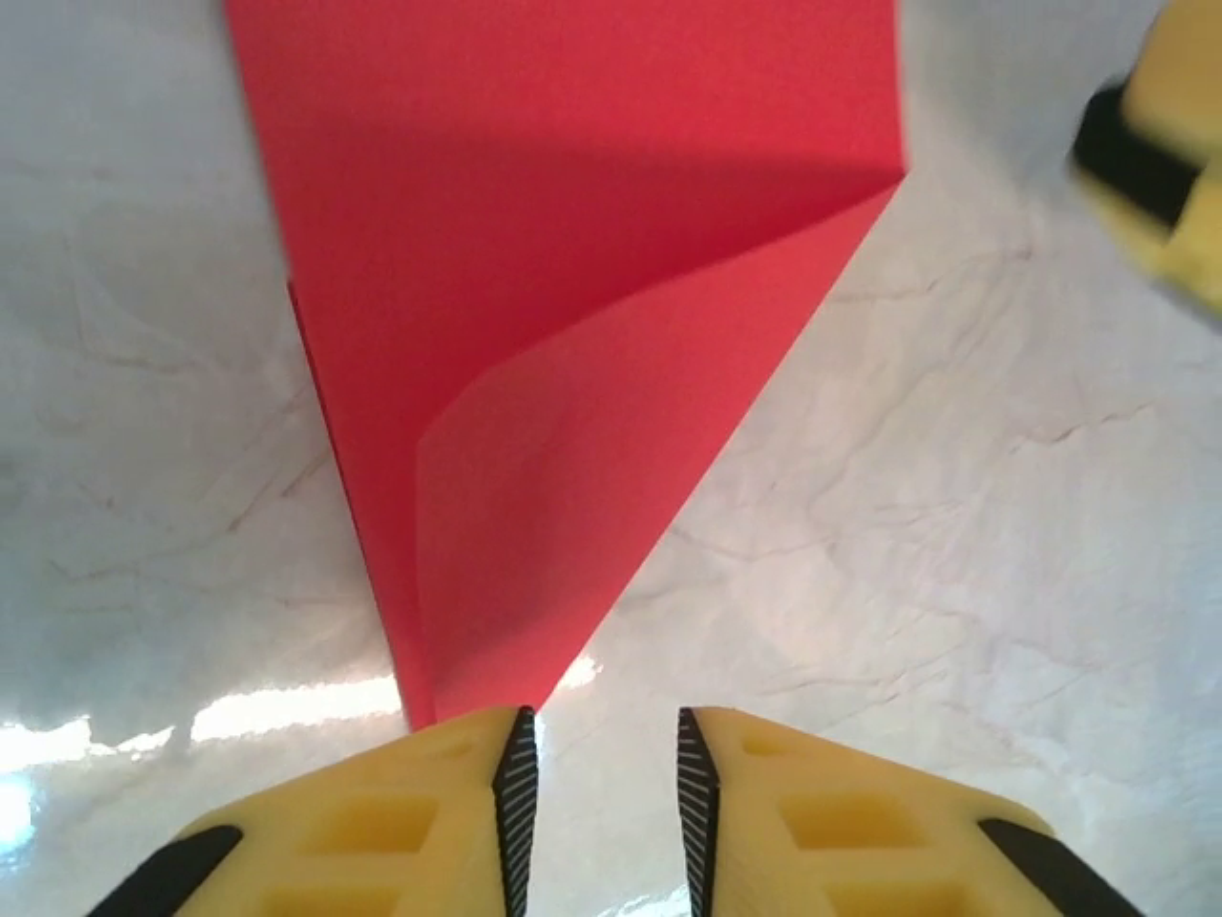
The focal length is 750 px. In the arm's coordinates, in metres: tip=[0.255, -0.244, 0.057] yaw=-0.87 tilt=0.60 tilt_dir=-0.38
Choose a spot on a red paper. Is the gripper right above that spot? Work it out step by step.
Red paper: at (569, 220)
Going straight down, the gripper lands at: (477, 630)
Gap right in the image ≈ 0.018 m
Gap up in the image ≈ 0.068 m
Image right, in the arm's axes = (cos(yaw), sin(yaw)) = (cos(-0.87), sin(-0.87)) = (0.645, -0.764)
Image up, in the arm's axes = (-sin(yaw), cos(yaw)) = (0.764, 0.645)
Move = gap right × image right + gap up × image up = 0.018 × (0.645, -0.764) + 0.068 × (0.764, 0.645) = (0.064, 0.030) m
Target = tip + move = (0.255, -0.244) + (0.064, 0.030) = (0.319, -0.214) m
Distance to move = √(0.064² + 0.030²) = 0.071 m
Lined up (within 0.02 m)? 0.071 ≥ 0.02, so no
